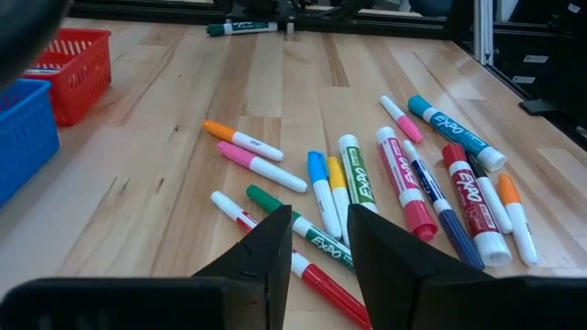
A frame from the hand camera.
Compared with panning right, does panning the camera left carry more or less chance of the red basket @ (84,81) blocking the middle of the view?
More

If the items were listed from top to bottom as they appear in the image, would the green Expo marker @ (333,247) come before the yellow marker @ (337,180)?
No

